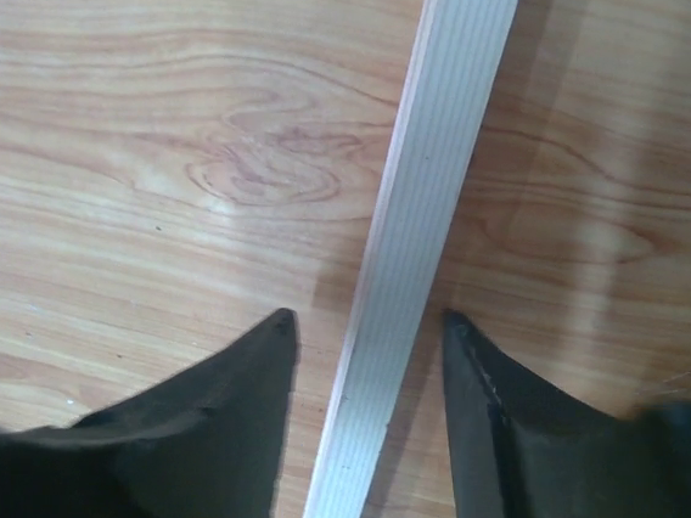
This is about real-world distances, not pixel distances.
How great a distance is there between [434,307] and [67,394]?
14.8cm

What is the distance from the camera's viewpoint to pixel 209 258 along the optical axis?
0.543 feet

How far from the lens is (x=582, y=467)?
0.119 ft

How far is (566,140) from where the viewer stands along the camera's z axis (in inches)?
4.91

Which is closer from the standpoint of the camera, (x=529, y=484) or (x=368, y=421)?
(x=529, y=484)

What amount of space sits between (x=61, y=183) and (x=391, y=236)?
0.354 feet

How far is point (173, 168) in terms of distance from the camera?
157 millimetres

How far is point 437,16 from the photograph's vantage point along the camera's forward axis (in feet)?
0.357

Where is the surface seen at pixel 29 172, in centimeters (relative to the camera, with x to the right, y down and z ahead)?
(-9.9, -2.7, 17.1)

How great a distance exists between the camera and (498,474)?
49 mm

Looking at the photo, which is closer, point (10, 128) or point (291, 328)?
point (291, 328)

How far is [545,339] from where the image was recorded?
146mm

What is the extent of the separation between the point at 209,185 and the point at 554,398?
0.112m

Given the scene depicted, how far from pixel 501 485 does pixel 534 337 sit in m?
0.106

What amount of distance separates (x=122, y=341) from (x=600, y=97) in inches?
6.63

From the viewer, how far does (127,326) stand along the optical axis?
0.185 meters

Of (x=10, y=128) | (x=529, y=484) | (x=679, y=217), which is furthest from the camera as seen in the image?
(x=10, y=128)

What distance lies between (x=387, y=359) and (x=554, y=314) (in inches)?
1.91

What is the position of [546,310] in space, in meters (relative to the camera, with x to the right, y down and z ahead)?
(0.057, 0.015, 0.143)

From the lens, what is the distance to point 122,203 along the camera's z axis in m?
0.166

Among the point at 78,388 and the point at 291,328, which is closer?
the point at 291,328

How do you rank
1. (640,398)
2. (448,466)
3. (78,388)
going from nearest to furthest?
(448,466), (640,398), (78,388)

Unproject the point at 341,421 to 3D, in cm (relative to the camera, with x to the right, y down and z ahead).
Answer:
(-0.1, 4.9, 15.9)
